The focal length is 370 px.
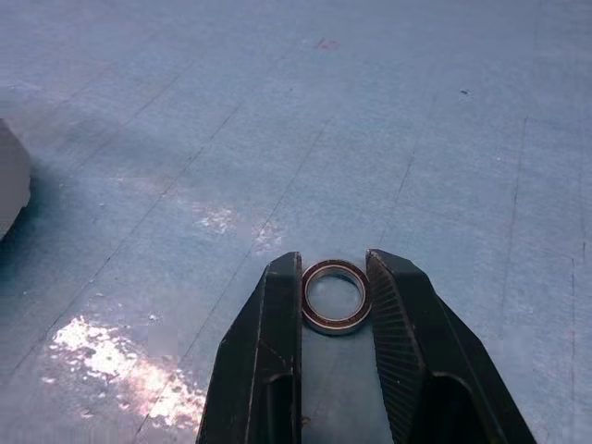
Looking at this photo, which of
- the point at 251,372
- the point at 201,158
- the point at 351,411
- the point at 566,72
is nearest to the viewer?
the point at 251,372

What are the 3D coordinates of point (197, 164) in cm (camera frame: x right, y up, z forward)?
(-3.8, 2.4, 14.9)

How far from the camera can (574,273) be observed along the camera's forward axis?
0.117 meters

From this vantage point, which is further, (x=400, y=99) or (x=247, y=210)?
(x=400, y=99)

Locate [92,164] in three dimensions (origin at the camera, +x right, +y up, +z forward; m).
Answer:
(-0.082, 0.024, 0.150)

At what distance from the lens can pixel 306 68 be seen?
19.2 centimetres

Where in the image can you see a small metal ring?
[334,295]

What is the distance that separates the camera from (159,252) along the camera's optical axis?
4.86 inches

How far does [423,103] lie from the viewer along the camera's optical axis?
0.173 m

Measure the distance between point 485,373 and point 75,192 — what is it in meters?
0.144

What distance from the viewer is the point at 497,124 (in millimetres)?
163

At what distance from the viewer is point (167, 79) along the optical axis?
18.8 centimetres

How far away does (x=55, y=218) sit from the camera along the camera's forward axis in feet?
0.431

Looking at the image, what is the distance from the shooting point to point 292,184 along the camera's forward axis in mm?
142

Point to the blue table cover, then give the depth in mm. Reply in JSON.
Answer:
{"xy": [278, 111], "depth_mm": 169}

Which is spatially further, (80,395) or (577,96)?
(577,96)

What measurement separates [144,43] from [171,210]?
0.441 ft

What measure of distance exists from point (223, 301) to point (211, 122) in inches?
3.49

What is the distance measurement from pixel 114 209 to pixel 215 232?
0.132ft
